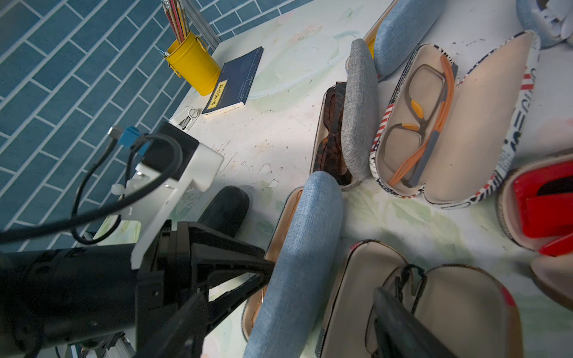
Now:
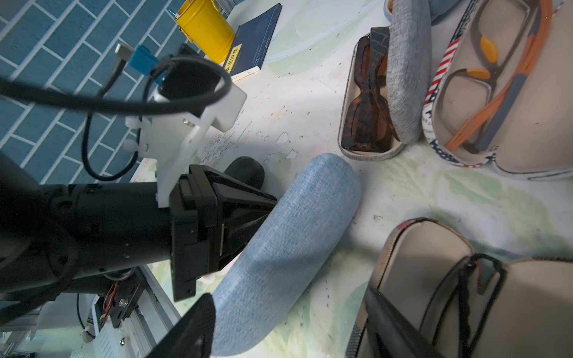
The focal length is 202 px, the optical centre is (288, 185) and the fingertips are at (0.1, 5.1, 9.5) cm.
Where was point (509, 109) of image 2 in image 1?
[430, 155]
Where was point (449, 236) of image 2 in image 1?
[389, 252]
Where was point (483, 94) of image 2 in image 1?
[416, 141]
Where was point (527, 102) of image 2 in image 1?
[443, 149]
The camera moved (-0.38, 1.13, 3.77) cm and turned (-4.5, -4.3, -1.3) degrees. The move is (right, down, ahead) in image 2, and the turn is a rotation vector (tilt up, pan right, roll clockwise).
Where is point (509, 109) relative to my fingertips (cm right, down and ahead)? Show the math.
In image 1: (430, 155)
Lens distortion: small
Without the rotation = (430, 155) rotated by (4.5, 4.3, 1.3) degrees = (457, 140)
Shift in x = 457 - 509 = -52 px
Pixels from centre = 457 - 288 = 169 px
Depth = (focal length × move right - pixels from centre × move ahead) / shift = (202 × (-0.38) - 169 × 3.77) / (-52) = (-76.76 - 637.13) / (-52) = -713.89 / (-52) = 13.7 cm
Right of the camera ≈ 15.1 cm
Down from the camera ≈ -4.9 cm
Offset = (right, down, depth) - fingertips = (15.1, -4.9, 13.7) - (0.1, 5.1, 9.5) = (15.0, -10.0, 4.2) cm
Between the fingers? no
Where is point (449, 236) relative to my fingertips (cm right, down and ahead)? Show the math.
In image 1: (389, 252)
Lens distortion: small
Without the rotation = (389, 252) rotated by (4.5, 4.3, 1.3) degrees = (405, 240)
Shift in x = 405 - 449 = -44 px
Pixels from centre = 405 - 288 = 117 px
Depth = (focal length × move right - pixels from centre × move ahead) / shift = (202 × (-0.38) - 117 × 3.77) / (-44) = (-76.76 - 441.09) / (-44) = -517.85 / (-44) = 11.8 cm
Right of the camera ≈ 9.5 cm
Down from the camera ≈ 2.8 cm
Offset = (right, down, depth) - fingertips = (9.5, 2.8, 11.8) - (0.1, 5.1, 9.5) = (9.4, -2.3, 2.3) cm
Between the fingers? no
